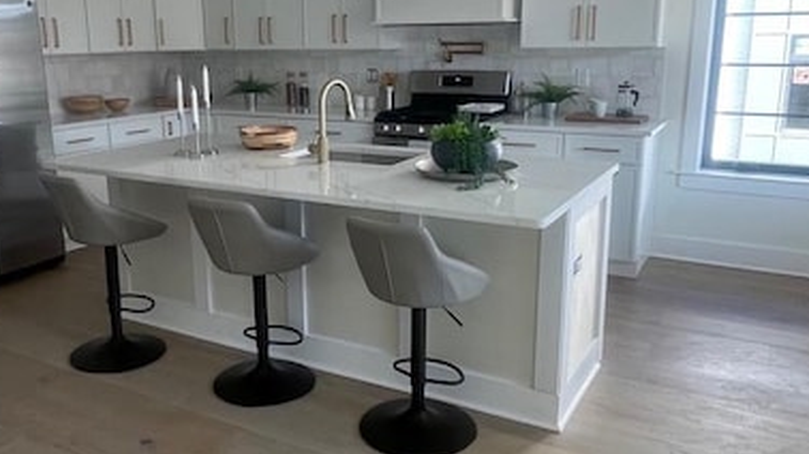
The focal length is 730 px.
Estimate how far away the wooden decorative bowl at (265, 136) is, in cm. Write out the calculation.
Edges: (239, 138), (298, 138)
Physical size: about 29.5 cm
Size in pixels = 298 - 239 = 59 px
Depth = focal length * physical size / size in pixels = 730 * 29.5 / 59 = 365.0 cm
